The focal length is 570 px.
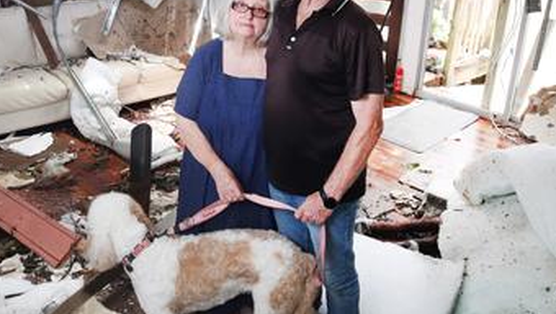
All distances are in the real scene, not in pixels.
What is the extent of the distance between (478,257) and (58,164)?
253cm

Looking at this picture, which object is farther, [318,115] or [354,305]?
[354,305]

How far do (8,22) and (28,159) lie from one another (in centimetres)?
119

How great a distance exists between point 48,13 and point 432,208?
3120 millimetres

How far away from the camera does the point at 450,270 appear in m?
2.35

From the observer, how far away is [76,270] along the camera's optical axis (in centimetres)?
261

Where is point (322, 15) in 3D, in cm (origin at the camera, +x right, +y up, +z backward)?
(12, 40, -160)

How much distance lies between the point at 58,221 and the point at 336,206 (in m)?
1.71

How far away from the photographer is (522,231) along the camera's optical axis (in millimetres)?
2418

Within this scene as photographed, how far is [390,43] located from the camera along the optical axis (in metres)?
5.16

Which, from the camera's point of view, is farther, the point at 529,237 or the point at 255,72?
the point at 529,237

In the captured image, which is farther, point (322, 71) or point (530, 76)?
point (530, 76)

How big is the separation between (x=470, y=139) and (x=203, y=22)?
2.43 metres

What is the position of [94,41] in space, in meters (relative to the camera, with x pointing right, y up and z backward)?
(-1.46, 0.92, -4.37)

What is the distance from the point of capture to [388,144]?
4.24 m

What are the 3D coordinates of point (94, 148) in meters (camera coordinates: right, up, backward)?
(-1.29, 0.06, -3.89)

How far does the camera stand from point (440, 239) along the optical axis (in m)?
2.61

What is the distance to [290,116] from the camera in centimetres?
171

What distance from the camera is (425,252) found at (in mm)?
2852

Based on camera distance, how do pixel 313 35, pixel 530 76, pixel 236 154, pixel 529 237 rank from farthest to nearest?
pixel 530 76 > pixel 529 237 > pixel 236 154 > pixel 313 35

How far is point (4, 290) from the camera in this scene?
228cm

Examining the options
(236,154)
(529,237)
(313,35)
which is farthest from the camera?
(529,237)

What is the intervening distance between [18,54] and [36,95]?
1.85ft
